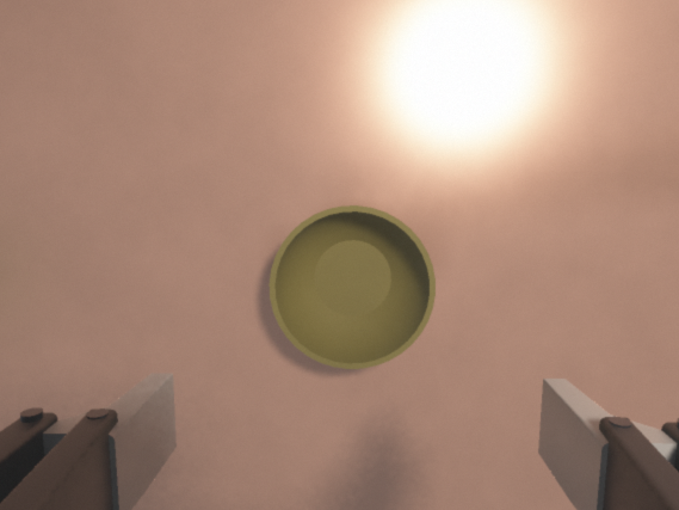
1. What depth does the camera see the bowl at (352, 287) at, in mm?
294 millimetres
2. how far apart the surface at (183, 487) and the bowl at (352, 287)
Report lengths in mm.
163 millimetres
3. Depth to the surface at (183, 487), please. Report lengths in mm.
318 millimetres
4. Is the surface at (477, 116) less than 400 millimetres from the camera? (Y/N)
Y
